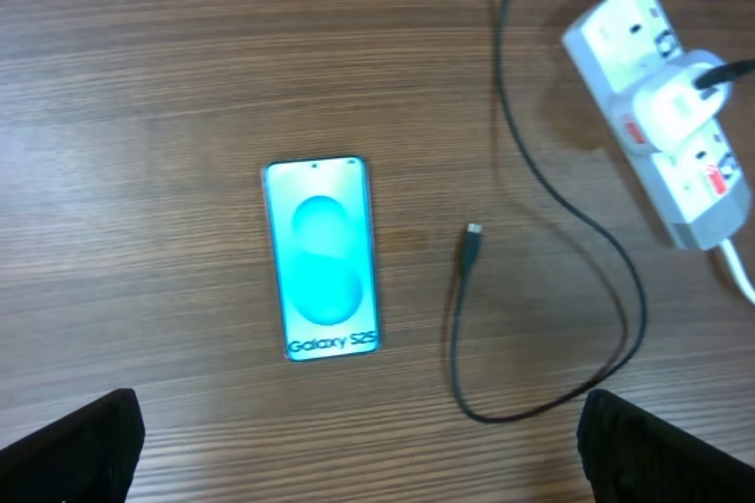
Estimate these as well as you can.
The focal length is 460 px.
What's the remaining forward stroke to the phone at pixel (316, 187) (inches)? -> Approx. 9in
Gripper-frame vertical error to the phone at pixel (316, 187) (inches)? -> Down 1in
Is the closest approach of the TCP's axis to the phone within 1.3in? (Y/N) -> N
